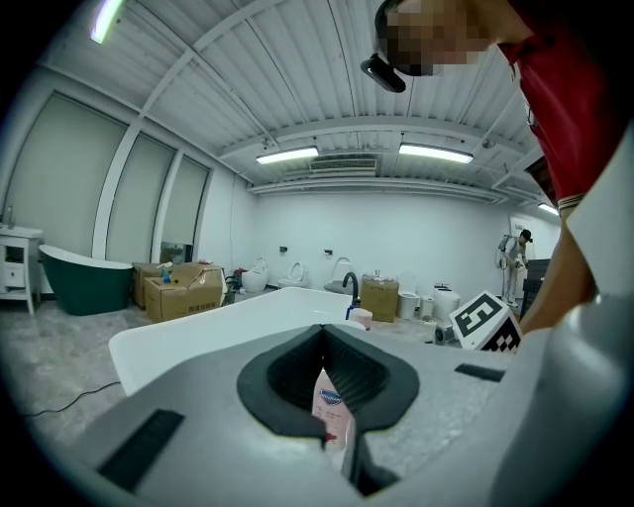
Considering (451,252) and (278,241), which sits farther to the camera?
(278,241)

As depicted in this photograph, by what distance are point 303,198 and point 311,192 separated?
252mm

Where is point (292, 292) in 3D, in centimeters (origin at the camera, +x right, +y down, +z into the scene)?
(-26.5, 41.7, 150.9)

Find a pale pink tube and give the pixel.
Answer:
(332, 417)

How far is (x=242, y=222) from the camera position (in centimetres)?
373.0

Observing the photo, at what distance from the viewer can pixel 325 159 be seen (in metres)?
2.707

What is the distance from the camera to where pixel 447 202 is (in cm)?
268.5

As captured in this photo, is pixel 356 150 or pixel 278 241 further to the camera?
pixel 278 241

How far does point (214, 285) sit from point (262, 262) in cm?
193.9

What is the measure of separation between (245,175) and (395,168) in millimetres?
3560

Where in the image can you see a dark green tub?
(85, 281)

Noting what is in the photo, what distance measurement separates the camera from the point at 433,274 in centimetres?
272.9

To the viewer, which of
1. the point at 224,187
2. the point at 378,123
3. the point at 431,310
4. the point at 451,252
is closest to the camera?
the point at 378,123

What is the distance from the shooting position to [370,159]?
2.397 m

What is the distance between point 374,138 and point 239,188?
11.050 feet

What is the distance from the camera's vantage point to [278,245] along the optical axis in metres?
3.811

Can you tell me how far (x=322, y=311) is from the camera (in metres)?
1.389

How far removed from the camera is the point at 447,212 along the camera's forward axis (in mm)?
2685

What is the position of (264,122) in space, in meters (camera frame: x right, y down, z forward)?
(-0.880, -2.116, 1.897)
